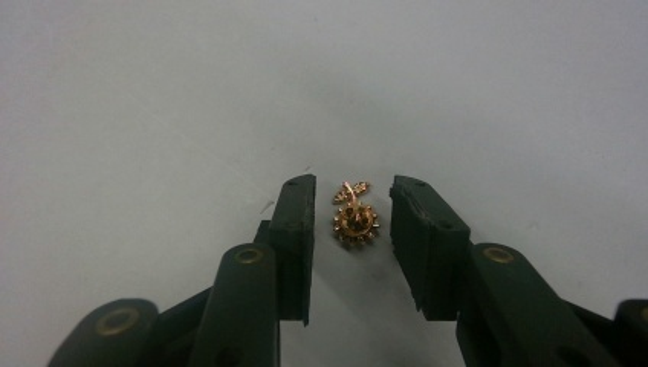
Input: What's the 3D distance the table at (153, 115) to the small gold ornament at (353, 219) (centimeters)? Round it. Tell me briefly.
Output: approx 8 cm
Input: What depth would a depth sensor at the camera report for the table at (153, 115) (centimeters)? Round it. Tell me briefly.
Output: 13 cm.
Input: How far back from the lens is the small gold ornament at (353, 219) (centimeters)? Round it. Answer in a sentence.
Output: It's about 11 cm away.
